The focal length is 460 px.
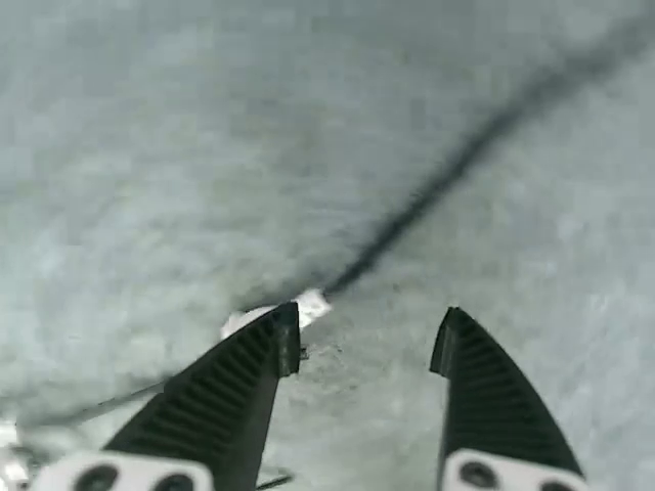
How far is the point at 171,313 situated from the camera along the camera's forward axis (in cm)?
17.3

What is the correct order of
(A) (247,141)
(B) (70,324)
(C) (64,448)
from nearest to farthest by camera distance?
(A) (247,141)
(B) (70,324)
(C) (64,448)

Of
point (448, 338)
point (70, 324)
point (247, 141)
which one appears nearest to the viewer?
point (448, 338)

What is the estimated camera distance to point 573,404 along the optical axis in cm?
20.3

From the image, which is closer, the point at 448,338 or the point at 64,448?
the point at 448,338

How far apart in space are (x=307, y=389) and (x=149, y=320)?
0.231 feet

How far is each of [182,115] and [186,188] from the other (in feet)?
0.076

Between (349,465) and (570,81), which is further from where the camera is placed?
(349,465)

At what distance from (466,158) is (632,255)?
0.072m

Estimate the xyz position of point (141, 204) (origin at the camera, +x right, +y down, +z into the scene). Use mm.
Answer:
(-63, -13, 148)

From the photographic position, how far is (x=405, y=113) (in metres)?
0.132

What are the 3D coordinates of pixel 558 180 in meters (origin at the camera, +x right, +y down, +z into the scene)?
(0.069, -0.020, 0.144)

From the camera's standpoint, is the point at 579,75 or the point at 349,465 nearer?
the point at 579,75

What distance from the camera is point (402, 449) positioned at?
22.2cm

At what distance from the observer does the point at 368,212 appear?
15.0 centimetres

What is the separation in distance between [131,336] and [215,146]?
0.290 ft

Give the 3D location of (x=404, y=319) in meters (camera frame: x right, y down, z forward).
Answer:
(0.026, 0.028, 0.176)

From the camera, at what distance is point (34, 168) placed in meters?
0.141

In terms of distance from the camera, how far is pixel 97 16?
0.392 feet

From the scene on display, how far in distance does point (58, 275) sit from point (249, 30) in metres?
0.109

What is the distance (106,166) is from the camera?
14.1 centimetres

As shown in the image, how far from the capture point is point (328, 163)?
141 mm

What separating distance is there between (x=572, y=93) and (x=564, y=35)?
0.016 m
